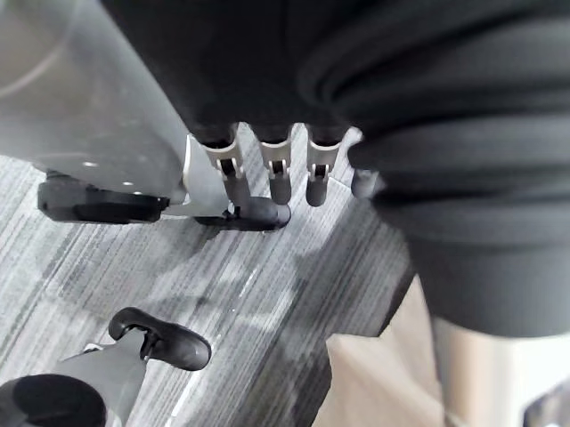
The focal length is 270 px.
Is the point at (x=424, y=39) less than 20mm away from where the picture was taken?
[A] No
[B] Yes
[A]
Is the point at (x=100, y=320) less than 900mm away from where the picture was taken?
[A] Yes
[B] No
[A]
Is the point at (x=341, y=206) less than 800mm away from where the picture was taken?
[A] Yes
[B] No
[A]
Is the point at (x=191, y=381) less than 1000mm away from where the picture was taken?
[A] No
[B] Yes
[B]
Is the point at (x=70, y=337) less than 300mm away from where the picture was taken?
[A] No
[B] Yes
[A]
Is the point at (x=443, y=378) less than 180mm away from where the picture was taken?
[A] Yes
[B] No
[A]
